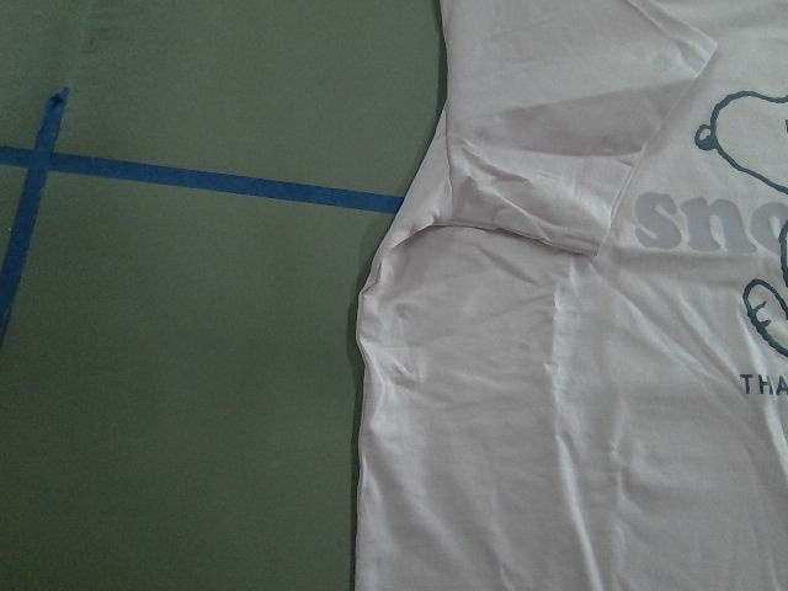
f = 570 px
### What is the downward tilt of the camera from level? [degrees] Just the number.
76

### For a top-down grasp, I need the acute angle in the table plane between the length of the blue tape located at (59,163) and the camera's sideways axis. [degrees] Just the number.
6

